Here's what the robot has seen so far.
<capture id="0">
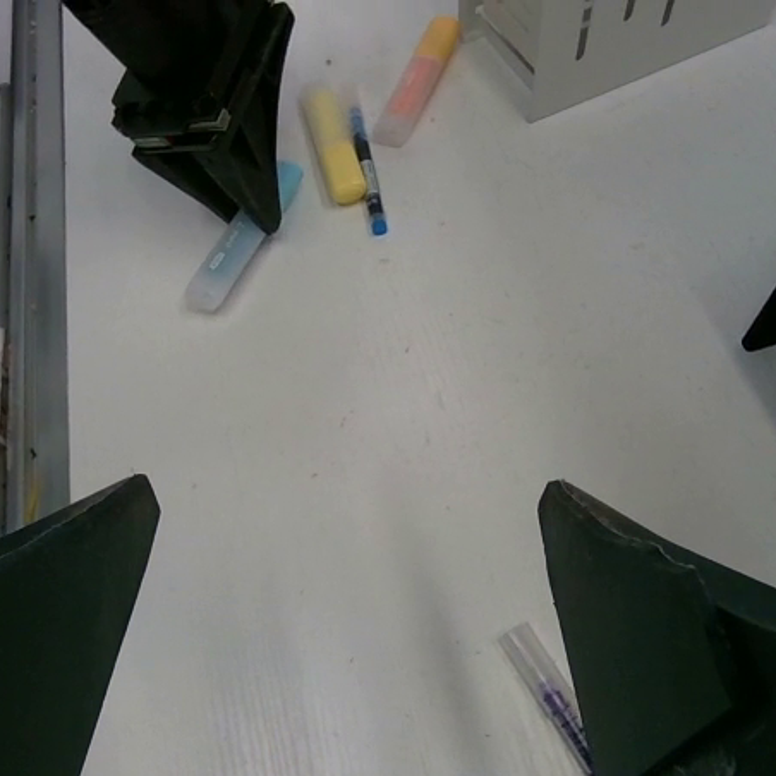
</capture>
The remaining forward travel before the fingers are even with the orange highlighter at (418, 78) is 39.8 centimetres.
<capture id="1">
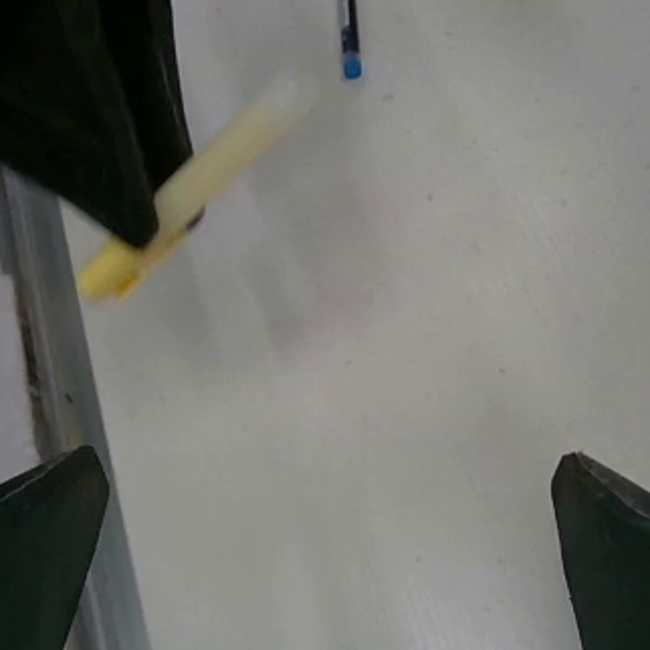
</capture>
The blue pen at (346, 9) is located 35.3 centimetres from the end effector's fingertips.
